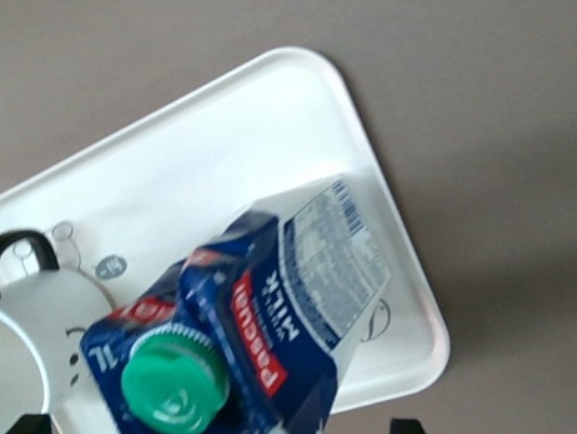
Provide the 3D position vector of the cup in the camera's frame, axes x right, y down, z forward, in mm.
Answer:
(-185, 88, 401)
